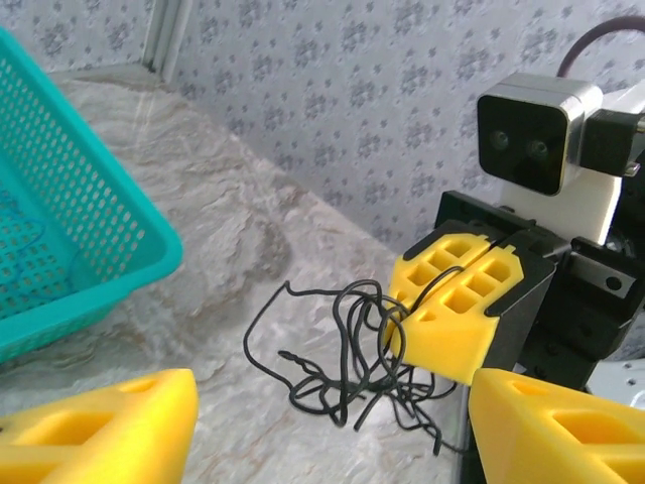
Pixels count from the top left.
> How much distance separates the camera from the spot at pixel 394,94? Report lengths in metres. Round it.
I'd say 0.63 metres.
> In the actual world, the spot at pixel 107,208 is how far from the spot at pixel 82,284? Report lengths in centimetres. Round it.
Somewhere around 8 centimetres.
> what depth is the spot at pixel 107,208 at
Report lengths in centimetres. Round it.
Approximately 34 centimetres.
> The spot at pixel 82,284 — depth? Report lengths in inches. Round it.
Close to 14 inches.
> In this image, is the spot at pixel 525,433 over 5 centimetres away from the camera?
yes
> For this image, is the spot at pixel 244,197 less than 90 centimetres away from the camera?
yes
